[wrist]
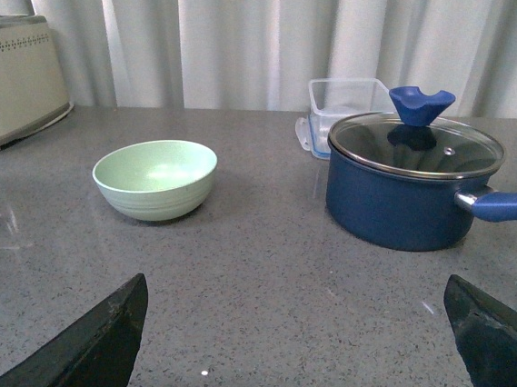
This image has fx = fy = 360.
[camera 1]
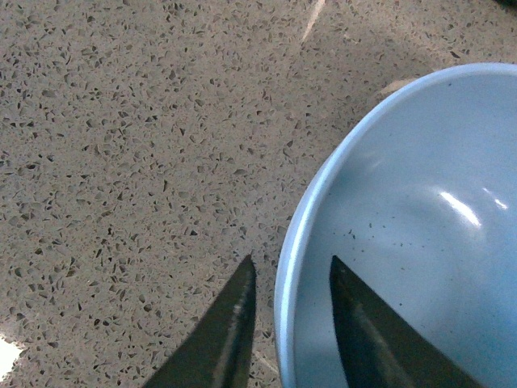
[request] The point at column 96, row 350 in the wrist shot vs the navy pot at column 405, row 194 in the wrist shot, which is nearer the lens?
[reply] the point at column 96, row 350 in the wrist shot
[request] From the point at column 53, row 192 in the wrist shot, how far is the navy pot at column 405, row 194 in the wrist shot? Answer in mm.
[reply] 418mm
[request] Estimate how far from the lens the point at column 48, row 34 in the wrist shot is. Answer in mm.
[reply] 667mm
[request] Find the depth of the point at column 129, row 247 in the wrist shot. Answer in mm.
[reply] 362mm
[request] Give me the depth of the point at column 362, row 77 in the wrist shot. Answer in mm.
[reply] 710mm
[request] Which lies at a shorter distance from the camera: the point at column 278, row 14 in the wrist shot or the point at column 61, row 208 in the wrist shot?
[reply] the point at column 61, row 208 in the wrist shot
